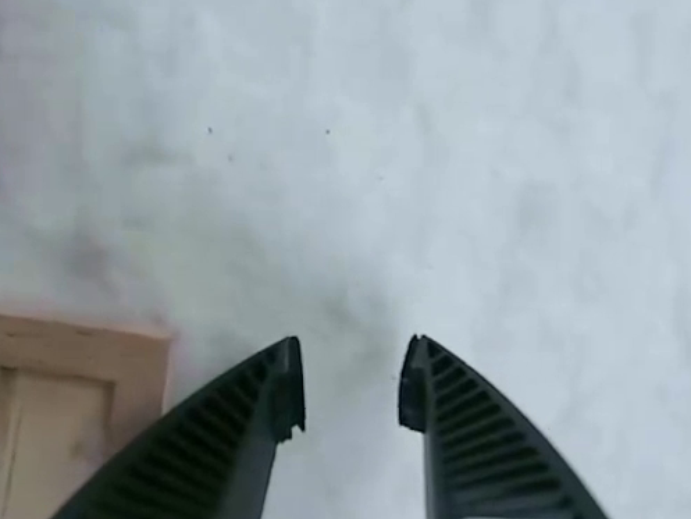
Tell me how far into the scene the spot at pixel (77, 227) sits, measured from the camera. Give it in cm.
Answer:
12.7
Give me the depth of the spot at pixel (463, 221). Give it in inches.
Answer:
5.2
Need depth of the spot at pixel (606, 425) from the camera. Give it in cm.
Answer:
13.8
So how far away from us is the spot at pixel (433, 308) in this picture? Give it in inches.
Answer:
5.3
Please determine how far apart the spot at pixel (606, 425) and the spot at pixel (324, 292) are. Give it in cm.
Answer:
6.9
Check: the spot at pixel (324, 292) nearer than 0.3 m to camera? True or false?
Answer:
true
